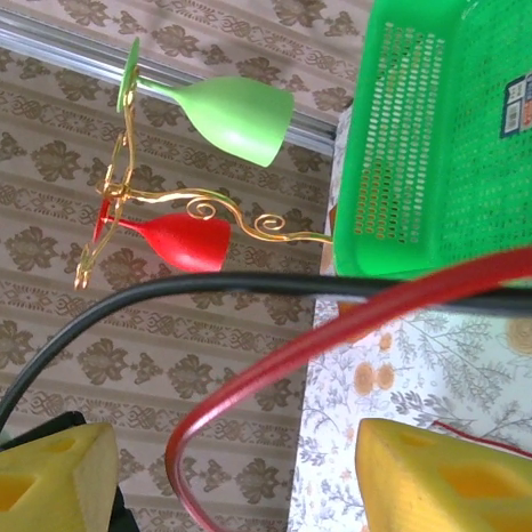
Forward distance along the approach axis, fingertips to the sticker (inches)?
Approx. 13.8 inches.

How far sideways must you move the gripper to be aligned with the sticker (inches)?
10.1 inches to the right.

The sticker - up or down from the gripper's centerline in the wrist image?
Up.

